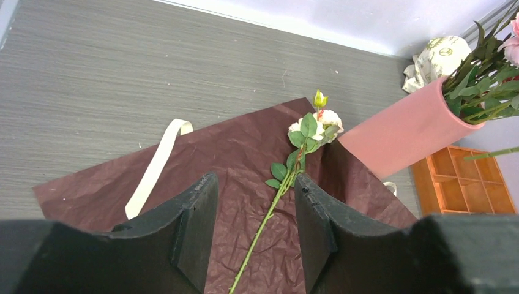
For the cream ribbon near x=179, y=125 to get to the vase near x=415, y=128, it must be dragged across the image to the right.
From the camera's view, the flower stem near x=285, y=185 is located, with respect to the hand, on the right.
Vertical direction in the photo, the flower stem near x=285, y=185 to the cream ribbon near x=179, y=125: up.
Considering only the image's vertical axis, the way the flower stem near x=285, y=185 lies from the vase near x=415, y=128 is down.
